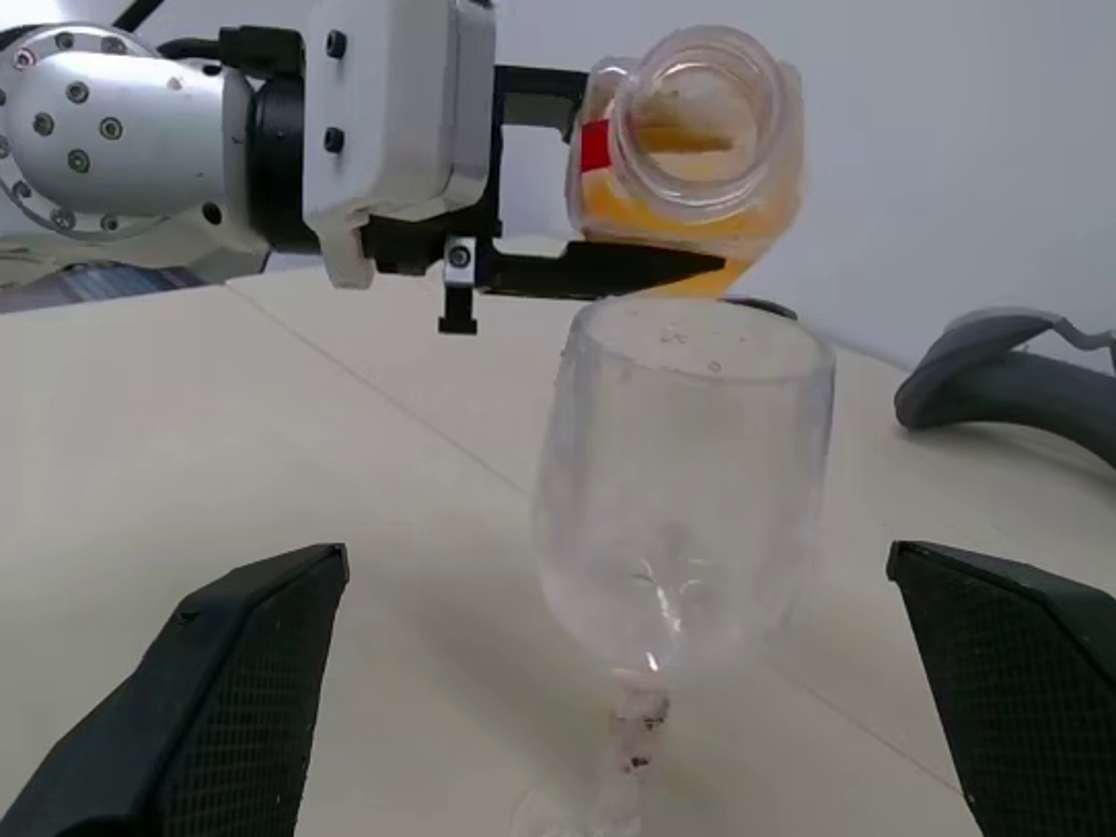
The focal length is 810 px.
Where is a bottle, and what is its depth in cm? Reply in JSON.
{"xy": [705, 97], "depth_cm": 19.4}
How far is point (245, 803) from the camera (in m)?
0.070
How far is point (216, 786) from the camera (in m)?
0.066
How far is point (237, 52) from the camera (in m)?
0.214
